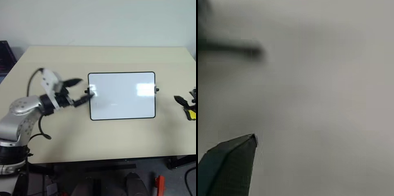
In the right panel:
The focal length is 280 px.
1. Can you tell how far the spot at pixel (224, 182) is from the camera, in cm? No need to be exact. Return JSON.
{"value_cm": 7}
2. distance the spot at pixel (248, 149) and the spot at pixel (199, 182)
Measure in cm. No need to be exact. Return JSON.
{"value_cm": 3}
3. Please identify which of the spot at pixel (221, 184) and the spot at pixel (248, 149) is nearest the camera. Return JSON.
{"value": "spot at pixel (221, 184)"}
